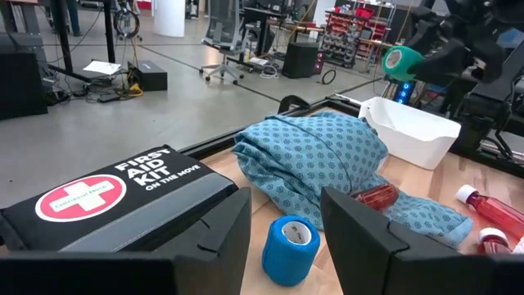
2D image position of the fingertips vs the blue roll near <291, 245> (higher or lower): Higher.
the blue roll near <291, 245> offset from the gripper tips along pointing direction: 0.095 metres.
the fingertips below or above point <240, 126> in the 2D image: Below.
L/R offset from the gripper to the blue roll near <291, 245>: Right by 0.014 metres.
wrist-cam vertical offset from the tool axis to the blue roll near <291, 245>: Down by 0.104 metres.
